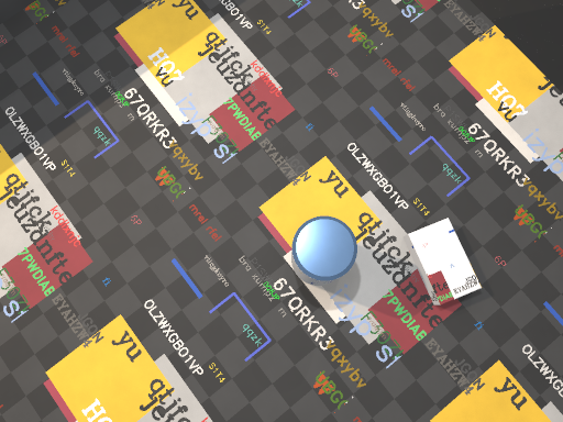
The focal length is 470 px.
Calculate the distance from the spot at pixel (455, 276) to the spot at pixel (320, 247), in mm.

192 mm.

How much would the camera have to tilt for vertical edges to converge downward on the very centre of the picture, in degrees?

11°.

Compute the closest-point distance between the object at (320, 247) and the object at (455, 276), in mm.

78 mm.

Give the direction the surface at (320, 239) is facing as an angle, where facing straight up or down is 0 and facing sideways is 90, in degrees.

0°.

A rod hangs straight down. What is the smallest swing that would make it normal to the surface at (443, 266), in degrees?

0°.

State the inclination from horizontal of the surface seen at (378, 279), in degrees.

0°.

